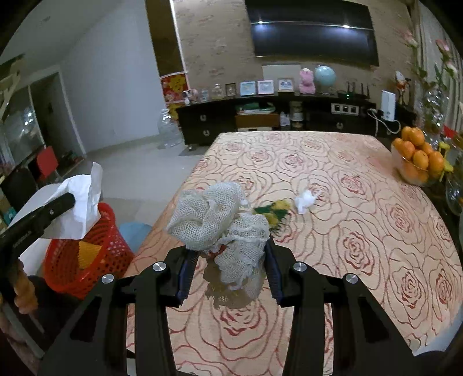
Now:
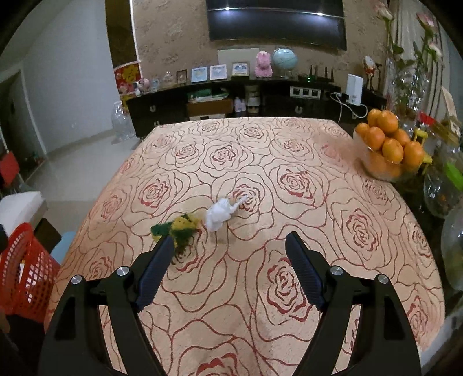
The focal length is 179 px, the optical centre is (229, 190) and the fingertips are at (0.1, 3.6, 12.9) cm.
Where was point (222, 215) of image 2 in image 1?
[309, 202]
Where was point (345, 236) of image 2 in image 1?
[389, 221]
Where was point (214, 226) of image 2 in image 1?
[303, 210]
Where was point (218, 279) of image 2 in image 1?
[310, 246]
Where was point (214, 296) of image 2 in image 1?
[309, 258]
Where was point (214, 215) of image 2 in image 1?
[304, 201]
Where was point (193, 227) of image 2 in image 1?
[287, 210]
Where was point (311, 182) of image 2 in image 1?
[362, 183]
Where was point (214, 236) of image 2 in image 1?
[302, 217]
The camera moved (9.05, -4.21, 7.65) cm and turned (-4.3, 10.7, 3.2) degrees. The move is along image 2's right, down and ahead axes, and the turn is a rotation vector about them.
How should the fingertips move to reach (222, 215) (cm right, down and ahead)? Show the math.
Same point in image 1: (309, 202)
Lens distortion: too large to triangulate
Estimated depth ≈ 22.6 cm
Right of the camera = (x - centre x) × depth / focal length = (222 - 229) × 22.6 / 179 = -0.9 cm
Down from the camera = (y - centre y) × depth / focal length = (215 - 190) × 22.6 / 179 = 3.2 cm
Offset = (right, down, depth) - fingertips = (-0.9, 3.2, 22.6) - (0.1, 3.6, 12.9) = (-1.0, -0.4, 9.7) cm
Between the fingers? no
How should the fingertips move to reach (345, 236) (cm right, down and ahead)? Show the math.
Same point in image 1: (389, 221)
Lens distortion: large, but it has little effect on this depth
With the camera's turn undone = (389, 221) rotated by (4.3, -10.7, -3.2) degrees = (337, 197)
Shift in y = 197 - 236 = -39 px
Pixels from centre = 197 - 190 = 7 px
Depth = (focal length × move down - pixels from centre × move ahead) / shift = (179 × (-4.21) - 7 × 7.65) / (-39) = (-753.59 - 53.55) / (-39) = -807.14 / (-39) = 20.7 cm
Right of the camera ≈ 16.2 cm
Down from the camera ≈ 6.5 cm
Offset = (right, down, depth) - fingertips = (16.2, 6.5, 20.7) - (0.1, 3.6, 12.9) = (16.1, 2.9, 7.8) cm
Between the fingers? no
